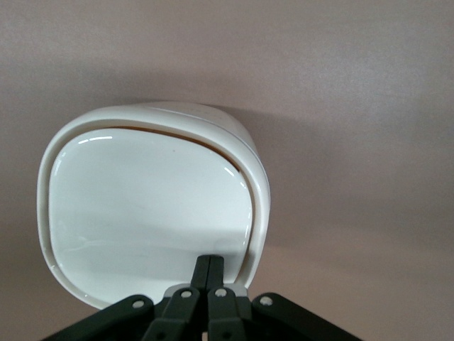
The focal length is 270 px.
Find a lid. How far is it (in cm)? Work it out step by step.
Location: (149, 188)
Edges: (38, 214), (268, 190)
Apparent size = √((268 − 38)² + (214 − 190)²) = 231 px
Physical size ≈ 13.3 cm
Distance from the camera = focal length × physical size ÷ apparent size = 270 × 13.3 ÷ 231 = 15.5 cm
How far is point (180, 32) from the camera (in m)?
0.246
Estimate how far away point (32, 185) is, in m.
0.302
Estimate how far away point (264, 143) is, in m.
0.272
